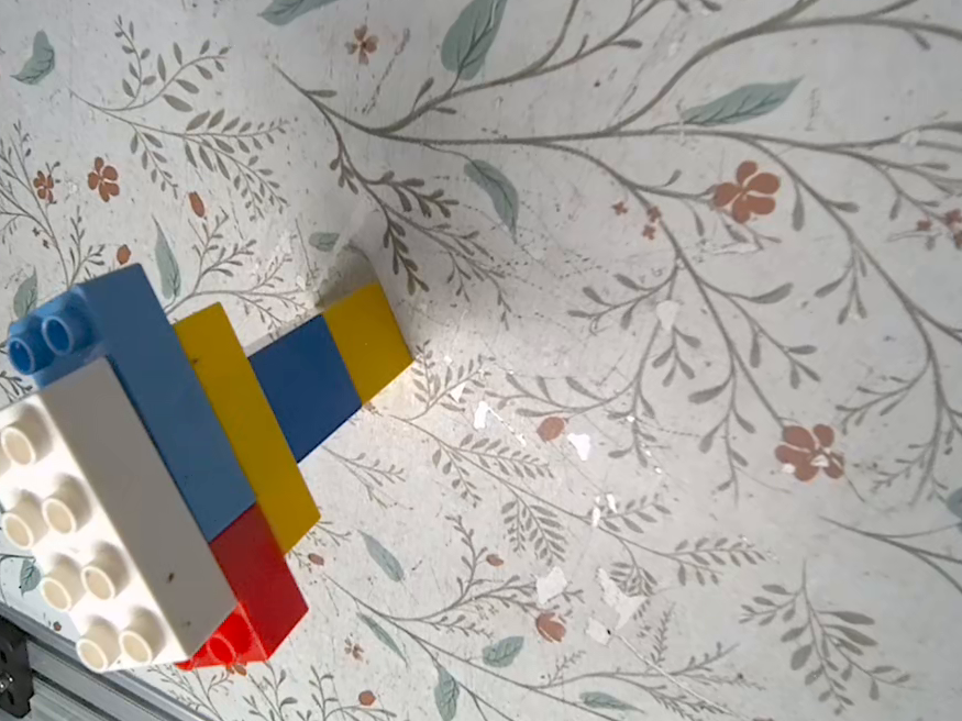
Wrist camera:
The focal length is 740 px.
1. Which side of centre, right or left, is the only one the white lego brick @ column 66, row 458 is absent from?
Right
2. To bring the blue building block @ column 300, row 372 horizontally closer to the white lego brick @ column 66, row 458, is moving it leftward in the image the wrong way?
No
